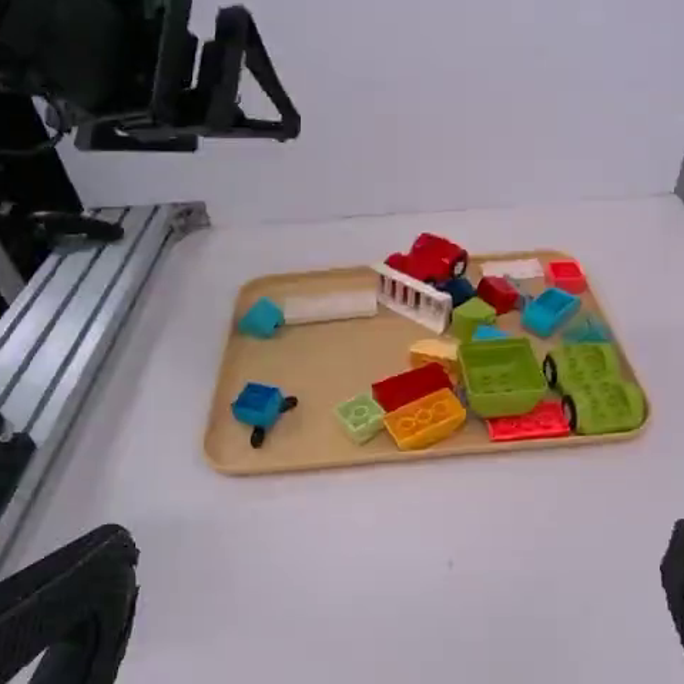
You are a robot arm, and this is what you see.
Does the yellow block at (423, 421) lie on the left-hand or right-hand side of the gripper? right
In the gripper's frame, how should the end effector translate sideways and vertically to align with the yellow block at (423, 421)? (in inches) 0.7 in right, 7.1 in down
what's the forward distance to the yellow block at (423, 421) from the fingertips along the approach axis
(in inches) approximately 12.5 in
